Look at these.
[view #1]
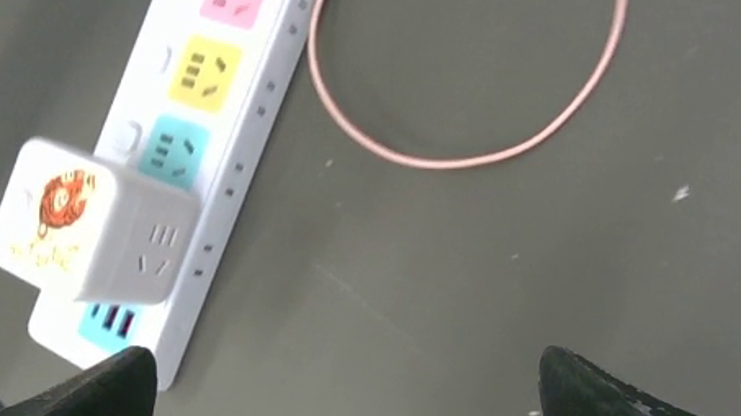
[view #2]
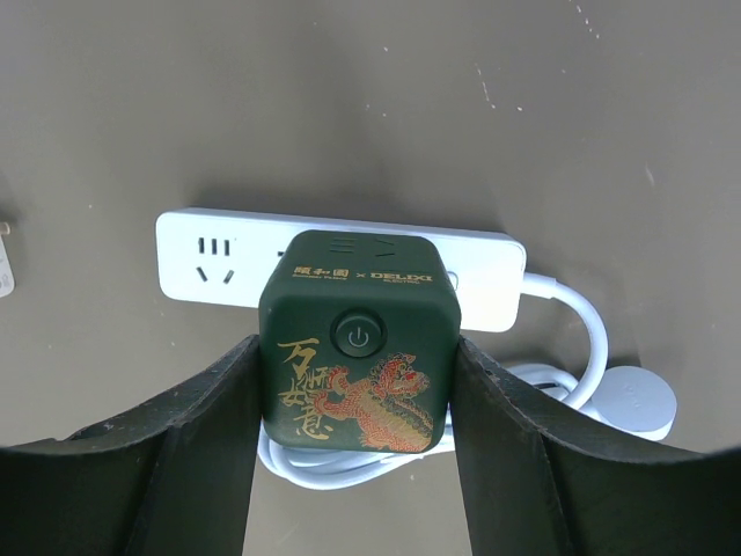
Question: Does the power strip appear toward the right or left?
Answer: left

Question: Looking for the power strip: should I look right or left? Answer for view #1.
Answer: left

